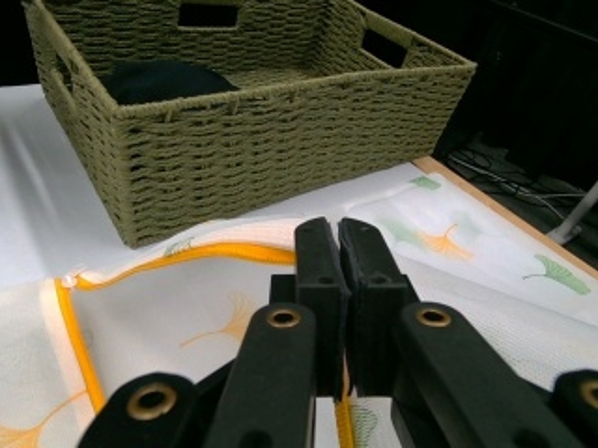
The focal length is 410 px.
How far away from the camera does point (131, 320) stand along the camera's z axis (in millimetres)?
263

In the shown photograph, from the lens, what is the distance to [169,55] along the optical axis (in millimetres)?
503

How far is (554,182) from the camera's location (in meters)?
1.926

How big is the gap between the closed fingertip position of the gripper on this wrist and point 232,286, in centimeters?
19.9

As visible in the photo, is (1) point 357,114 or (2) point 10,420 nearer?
(2) point 10,420

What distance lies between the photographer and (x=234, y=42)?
1.779 ft

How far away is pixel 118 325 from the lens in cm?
25.8

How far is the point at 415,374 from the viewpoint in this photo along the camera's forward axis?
0.210ft

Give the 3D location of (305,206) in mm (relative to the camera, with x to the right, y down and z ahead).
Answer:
(6, -17, 386)

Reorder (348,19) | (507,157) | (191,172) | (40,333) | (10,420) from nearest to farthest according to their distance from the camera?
(10,420) < (40,333) < (191,172) < (348,19) < (507,157)

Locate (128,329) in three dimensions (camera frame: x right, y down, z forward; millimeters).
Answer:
(-109, 67, 258)

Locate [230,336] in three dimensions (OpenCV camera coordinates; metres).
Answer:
(-0.045, 0.075, 0.268)

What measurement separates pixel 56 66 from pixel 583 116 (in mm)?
1989

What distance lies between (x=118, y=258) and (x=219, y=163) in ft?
0.339

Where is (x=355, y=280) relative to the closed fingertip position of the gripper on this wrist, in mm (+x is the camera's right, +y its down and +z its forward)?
(2, 5, -31)

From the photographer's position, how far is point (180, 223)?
1.057 feet

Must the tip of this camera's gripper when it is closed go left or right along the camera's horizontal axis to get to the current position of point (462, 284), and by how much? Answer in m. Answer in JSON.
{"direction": "right", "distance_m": 0.129}

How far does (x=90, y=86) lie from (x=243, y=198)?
0.141 m

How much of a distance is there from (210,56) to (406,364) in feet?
1.783

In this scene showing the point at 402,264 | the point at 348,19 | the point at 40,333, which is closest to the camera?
the point at 40,333

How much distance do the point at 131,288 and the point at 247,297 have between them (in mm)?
80

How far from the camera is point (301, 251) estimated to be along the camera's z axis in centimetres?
9.2

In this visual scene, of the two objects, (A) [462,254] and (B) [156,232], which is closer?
(B) [156,232]

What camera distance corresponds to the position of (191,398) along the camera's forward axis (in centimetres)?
5.6

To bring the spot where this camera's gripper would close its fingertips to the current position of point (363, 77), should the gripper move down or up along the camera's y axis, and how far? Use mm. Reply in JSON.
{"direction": "up", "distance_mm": 130}

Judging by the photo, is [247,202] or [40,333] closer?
[40,333]

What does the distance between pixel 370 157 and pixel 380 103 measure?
0.212 ft
